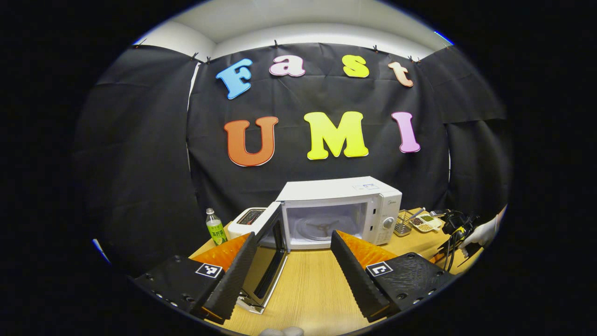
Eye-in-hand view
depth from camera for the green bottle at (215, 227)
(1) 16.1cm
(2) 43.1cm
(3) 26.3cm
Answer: (2) 43.1cm
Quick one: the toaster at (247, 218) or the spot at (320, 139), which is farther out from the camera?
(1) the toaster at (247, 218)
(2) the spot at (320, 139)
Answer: (2) the spot at (320, 139)
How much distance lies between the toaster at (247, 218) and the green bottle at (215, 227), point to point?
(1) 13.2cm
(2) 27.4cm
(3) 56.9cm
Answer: (1) 13.2cm
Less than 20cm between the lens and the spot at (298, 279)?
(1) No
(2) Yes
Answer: (1) No
